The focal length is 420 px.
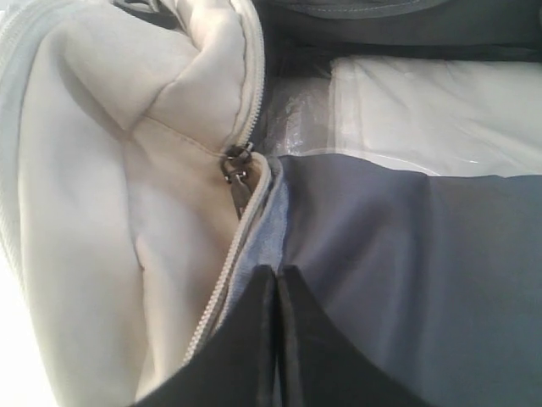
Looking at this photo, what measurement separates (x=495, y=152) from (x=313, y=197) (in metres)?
0.171

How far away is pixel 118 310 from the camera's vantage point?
0.421ft

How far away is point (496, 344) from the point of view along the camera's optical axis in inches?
6.23

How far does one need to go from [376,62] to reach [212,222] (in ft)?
0.755

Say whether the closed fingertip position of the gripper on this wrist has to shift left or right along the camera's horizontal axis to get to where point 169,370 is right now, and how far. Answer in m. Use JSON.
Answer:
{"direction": "left", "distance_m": 0.031}

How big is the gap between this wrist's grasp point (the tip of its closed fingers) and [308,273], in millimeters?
32

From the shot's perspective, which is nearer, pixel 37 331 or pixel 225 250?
pixel 37 331

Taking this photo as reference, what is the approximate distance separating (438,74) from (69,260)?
311 mm

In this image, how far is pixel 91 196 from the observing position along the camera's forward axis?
0.135m

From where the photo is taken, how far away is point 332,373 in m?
0.068

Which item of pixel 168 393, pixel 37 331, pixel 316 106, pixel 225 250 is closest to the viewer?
pixel 168 393

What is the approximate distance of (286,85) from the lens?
0.330 metres

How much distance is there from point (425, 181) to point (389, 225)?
4.7 cm

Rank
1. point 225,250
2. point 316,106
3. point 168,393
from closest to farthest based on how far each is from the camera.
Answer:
point 168,393, point 225,250, point 316,106

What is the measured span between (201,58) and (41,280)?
9.1 centimetres

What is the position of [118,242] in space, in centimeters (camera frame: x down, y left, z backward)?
(1.8, 4.8, -13.3)

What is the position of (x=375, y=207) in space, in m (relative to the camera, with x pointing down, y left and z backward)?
(0.009, -0.043, -0.169)

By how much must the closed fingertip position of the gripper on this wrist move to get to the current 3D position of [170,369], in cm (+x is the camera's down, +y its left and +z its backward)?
(2.3, 3.1, -0.5)

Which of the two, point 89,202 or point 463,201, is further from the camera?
point 463,201

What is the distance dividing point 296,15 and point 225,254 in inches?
8.16

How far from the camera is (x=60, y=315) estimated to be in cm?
12.2

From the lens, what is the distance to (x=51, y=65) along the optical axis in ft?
0.448

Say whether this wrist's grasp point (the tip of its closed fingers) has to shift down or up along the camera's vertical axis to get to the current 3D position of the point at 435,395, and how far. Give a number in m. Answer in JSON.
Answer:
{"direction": "down", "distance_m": 0.042}

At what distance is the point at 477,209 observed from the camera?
192 mm

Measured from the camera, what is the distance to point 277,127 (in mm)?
293

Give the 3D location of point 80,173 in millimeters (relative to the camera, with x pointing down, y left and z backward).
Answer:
(-4, 61, -135)
